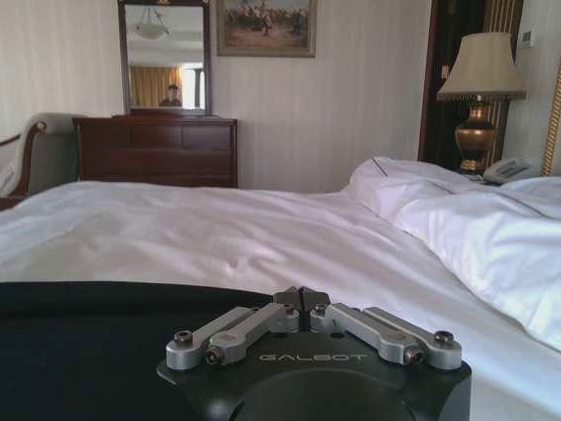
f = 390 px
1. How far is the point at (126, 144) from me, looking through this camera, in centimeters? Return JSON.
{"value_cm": 279}
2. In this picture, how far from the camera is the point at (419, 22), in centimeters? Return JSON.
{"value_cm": 316}
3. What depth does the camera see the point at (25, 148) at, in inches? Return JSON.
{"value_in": 98}
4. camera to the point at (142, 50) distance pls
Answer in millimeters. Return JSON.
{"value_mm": 3043}
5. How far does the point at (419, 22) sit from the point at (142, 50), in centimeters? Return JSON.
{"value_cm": 225}
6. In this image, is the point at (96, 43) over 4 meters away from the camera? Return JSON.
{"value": false}
